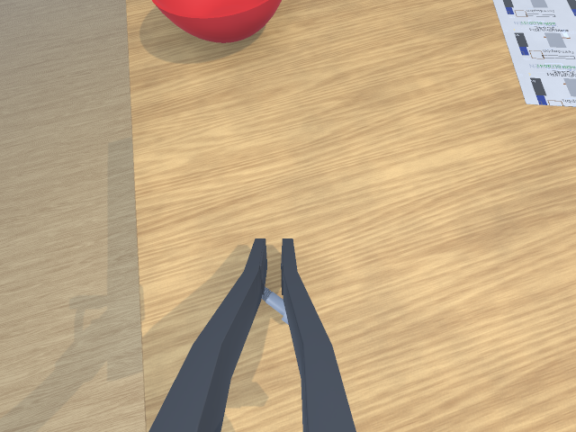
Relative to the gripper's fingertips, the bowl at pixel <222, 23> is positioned 5.0cm to the left, 14.4cm up and 13.9cm forward.
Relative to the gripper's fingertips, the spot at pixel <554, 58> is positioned 26.3cm to the right, 11.9cm up and 14.5cm forward.
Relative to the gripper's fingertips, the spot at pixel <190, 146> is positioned 7.7cm to the left, 5.0cm up and 8.3cm forward.
